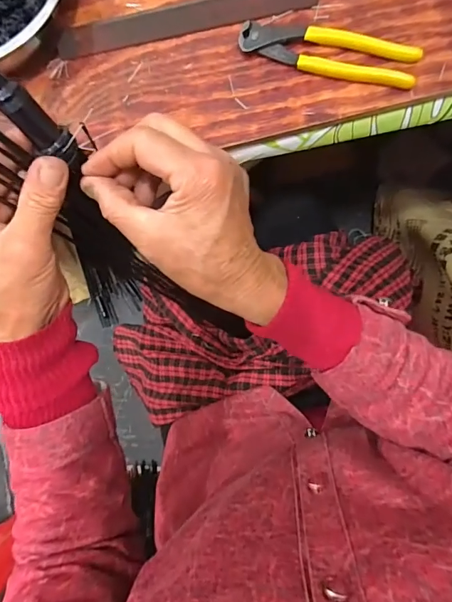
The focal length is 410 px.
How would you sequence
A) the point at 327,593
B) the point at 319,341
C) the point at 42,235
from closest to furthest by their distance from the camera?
1. the point at 327,593
2. the point at 42,235
3. the point at 319,341

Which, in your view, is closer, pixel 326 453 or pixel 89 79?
pixel 326 453

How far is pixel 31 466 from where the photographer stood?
0.294m

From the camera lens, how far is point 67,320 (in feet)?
0.945

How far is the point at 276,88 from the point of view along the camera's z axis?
38.5cm

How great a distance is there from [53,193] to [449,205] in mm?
929

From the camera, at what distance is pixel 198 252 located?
0.234 m

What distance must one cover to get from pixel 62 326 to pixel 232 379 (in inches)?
10.39

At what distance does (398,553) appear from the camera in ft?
0.725

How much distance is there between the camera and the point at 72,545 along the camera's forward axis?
1.018ft

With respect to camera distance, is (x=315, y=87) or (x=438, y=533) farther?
(x=315, y=87)

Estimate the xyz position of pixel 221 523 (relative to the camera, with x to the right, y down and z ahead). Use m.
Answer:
(-0.004, 0.140, 0.270)

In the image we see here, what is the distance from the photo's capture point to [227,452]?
44.0cm

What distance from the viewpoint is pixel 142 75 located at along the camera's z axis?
0.404 meters

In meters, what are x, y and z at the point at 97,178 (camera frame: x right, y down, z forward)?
(-0.078, -0.075, 0.242)

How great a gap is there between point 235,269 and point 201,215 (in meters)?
0.039

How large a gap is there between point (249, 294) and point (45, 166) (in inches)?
5.56

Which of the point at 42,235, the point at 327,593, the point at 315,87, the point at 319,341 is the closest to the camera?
the point at 327,593

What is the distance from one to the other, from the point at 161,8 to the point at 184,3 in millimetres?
25

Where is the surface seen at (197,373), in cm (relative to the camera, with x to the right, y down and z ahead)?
(-3.7, 9.0, 52.7)

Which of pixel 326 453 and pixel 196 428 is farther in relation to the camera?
pixel 196 428

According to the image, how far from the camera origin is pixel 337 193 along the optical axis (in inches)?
44.32

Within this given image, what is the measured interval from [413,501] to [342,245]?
1.233 feet
